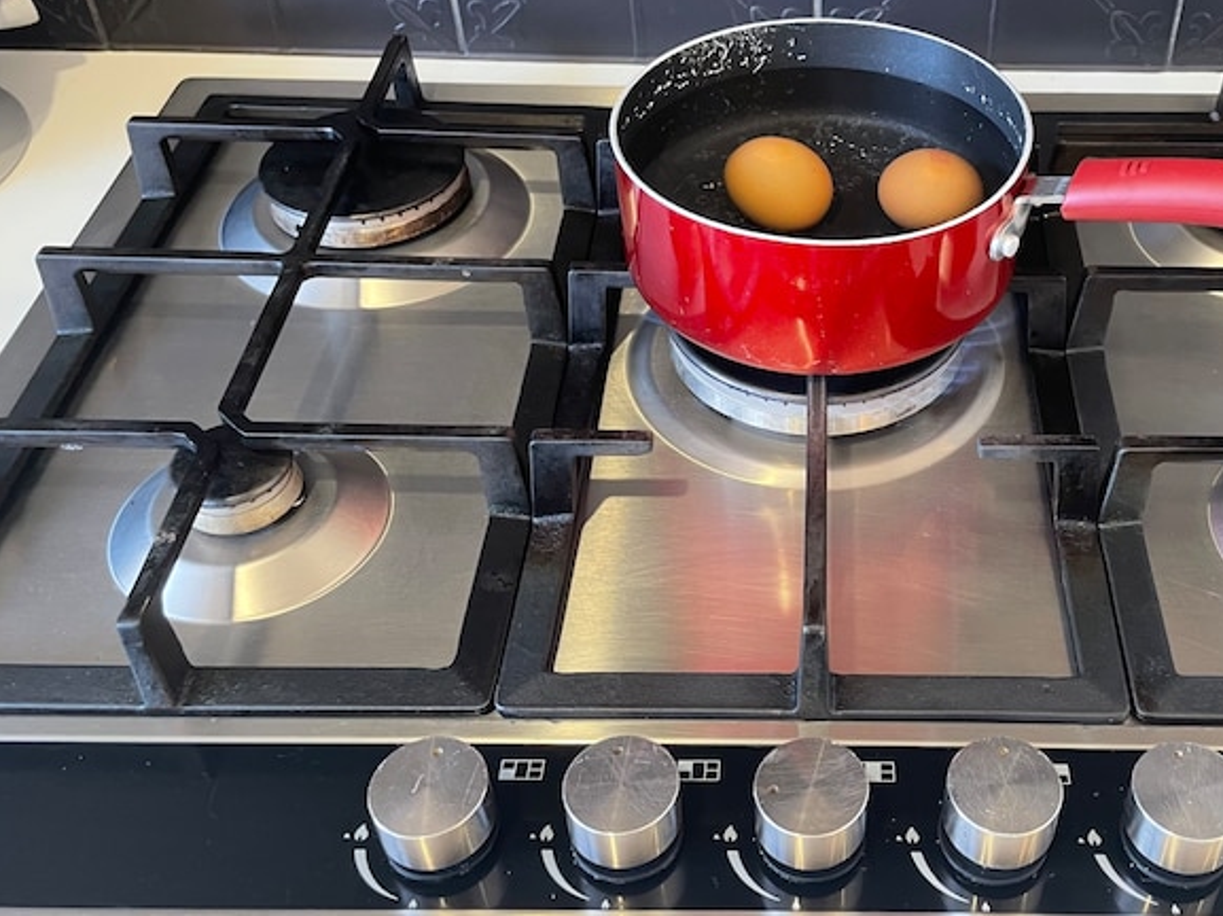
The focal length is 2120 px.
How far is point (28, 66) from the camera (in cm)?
106.0
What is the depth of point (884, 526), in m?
0.83
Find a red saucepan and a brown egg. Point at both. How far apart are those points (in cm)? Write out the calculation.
Red saucepan: pixel (948, 261), depth ~ 79.1 cm
Brown egg: pixel (778, 183), depth ~ 84.4 cm
Difference across the image ~ 7.4 cm
Depth difference = 84.4 - 79.1 = 5.3 cm
Total distance = sqrt(difference across the image**2 + depth difference**2) = sqrt(7.4**2 + 5.3**2) = 9.1 cm
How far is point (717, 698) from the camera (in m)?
0.75
